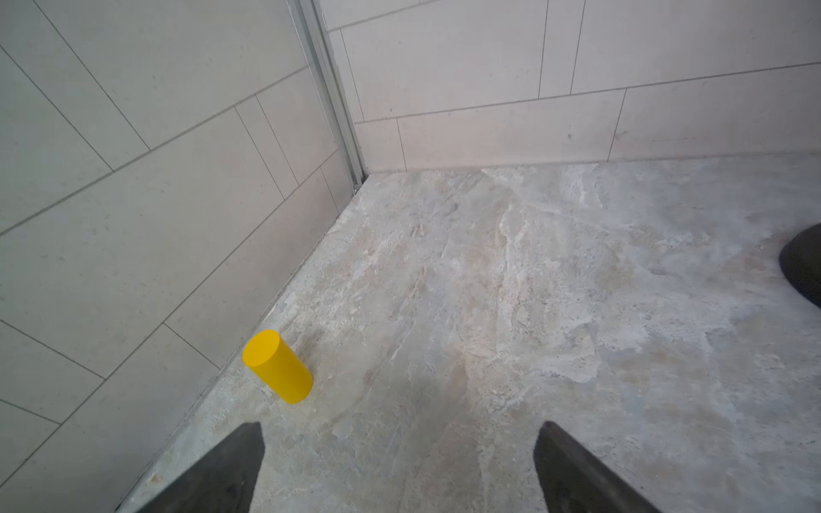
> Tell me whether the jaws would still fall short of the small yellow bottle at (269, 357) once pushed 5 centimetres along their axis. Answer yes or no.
yes
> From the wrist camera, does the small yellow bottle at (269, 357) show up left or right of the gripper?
left
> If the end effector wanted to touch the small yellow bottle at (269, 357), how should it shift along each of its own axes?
9.3 centimetres left, 5.8 centimetres down and 9.6 centimetres forward
